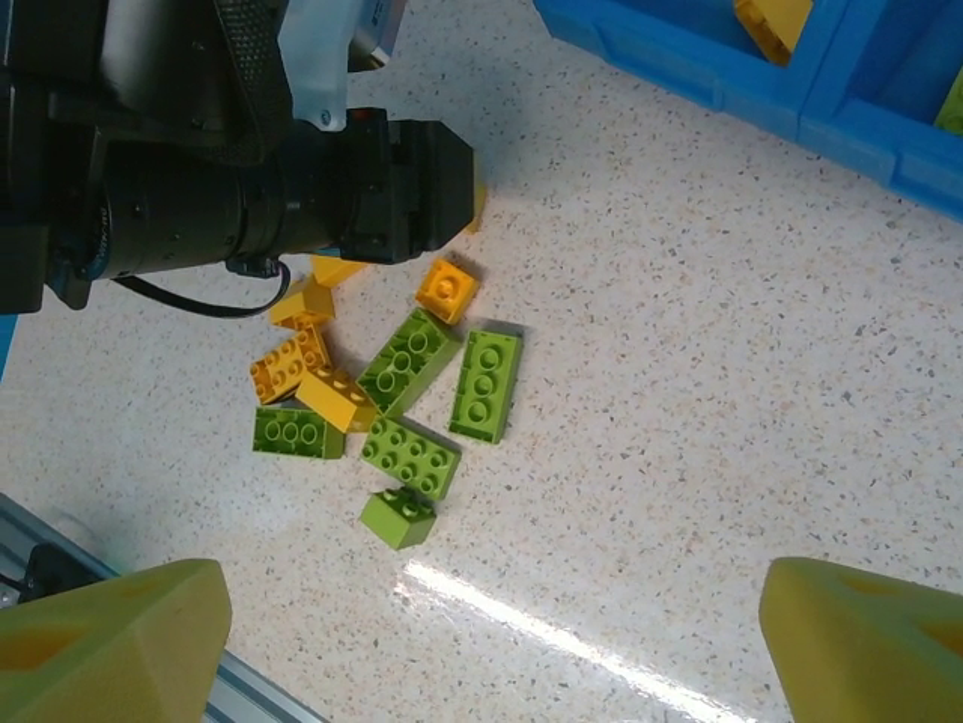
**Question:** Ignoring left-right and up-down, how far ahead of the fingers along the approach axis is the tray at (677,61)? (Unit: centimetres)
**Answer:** 24.9

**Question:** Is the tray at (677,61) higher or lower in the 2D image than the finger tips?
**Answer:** higher

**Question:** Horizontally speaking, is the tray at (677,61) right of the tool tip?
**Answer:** yes

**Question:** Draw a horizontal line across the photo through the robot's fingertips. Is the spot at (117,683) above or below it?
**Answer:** below

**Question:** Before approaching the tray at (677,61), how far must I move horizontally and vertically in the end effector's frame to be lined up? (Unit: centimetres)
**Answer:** right 9.1, up 8.0

